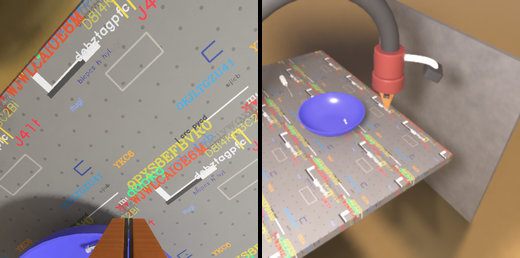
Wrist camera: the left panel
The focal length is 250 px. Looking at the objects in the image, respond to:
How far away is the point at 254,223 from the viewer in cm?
26.6

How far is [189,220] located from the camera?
0.871 ft

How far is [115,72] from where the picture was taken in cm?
20.9

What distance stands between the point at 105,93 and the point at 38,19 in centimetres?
71.2

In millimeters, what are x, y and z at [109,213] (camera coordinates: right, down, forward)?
(-20, 89, 263)

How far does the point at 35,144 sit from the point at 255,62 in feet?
0.68

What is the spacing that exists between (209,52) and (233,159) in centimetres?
10.4

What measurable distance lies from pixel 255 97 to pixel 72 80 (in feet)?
0.52

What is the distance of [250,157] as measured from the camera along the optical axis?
0.779 ft

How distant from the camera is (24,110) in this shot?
0.22m

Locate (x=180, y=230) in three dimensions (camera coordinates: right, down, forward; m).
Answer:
(0.056, 0.111, 0.271)

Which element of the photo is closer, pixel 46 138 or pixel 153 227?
pixel 46 138

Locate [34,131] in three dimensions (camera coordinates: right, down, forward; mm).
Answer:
(-87, 3, 229)

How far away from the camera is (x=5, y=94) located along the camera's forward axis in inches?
8.54

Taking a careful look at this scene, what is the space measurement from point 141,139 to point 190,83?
0.07m

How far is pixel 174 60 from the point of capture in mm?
205

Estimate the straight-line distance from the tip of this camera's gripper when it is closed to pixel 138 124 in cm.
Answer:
10.7

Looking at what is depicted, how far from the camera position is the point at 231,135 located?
23.0 centimetres

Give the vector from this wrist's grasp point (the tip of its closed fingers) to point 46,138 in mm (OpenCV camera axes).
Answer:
(-76, -41, 97)

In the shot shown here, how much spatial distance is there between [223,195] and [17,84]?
0.22 m

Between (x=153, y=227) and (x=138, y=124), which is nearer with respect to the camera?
(x=138, y=124)

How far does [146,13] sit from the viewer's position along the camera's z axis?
19.3cm

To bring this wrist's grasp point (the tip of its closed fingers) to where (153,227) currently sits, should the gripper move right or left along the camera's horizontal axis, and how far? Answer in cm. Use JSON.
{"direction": "right", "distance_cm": 2.7}
